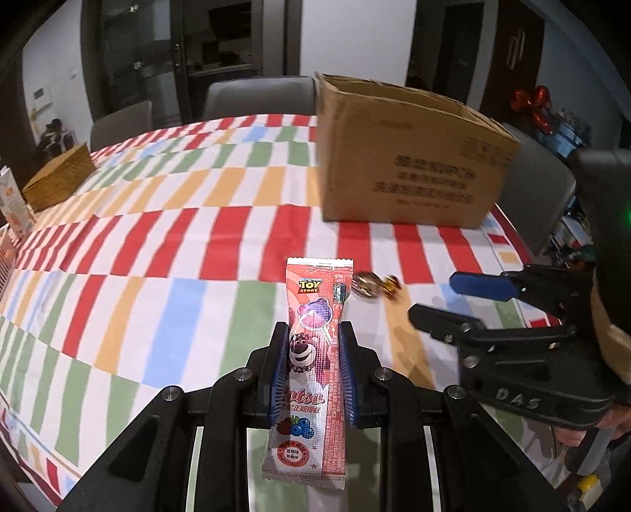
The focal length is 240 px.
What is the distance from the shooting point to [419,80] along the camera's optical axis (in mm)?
2477

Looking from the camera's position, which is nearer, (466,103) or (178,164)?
(178,164)

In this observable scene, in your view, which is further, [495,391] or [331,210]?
[331,210]

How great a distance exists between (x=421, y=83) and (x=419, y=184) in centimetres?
371.9

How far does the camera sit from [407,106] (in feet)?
0.540

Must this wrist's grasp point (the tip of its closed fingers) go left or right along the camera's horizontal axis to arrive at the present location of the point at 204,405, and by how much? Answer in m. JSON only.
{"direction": "left", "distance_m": 0.034}

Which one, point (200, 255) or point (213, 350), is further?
point (200, 255)

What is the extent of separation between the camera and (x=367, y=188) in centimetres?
24.0

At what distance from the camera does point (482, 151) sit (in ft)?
0.626

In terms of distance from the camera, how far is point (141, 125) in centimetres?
56.6

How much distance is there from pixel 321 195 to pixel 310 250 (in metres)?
0.070

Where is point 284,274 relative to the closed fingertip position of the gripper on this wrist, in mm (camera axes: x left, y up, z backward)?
(26, 29, -99)

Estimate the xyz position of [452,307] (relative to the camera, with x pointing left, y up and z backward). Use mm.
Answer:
(-141, -39, -212)

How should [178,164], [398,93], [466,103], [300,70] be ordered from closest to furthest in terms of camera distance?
[398,93]
[178,164]
[300,70]
[466,103]

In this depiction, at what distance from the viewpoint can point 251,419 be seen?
0.061 meters

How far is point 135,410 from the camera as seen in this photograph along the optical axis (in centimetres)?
13.3

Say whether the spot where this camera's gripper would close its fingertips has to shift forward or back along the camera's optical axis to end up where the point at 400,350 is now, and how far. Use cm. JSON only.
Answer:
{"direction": "forward", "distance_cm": 5.4}

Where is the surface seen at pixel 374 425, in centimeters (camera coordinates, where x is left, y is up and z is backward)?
(-1.9, -4.9, -6.2)

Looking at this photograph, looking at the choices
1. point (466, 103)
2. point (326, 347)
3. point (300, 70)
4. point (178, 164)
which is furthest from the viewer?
point (466, 103)

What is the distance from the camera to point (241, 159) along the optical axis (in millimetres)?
383

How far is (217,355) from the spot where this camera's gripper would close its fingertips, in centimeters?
9.6

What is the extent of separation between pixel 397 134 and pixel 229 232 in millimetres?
205

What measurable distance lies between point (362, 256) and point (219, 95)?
745 millimetres

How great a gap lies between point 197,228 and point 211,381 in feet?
0.600

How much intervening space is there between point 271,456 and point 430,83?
3895 millimetres

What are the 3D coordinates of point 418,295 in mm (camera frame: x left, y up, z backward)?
(-103, -27, -220)

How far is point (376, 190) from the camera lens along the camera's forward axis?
243mm
